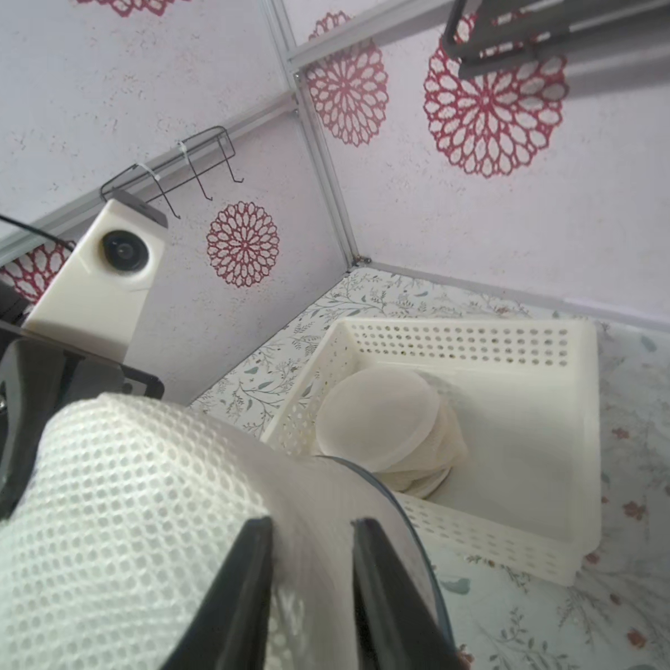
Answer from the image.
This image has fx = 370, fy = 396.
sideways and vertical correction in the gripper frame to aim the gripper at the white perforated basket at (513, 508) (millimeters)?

Right: 206 millimeters, down: 237 millimeters

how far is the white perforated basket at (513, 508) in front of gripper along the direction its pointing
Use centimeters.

20.5 centimeters

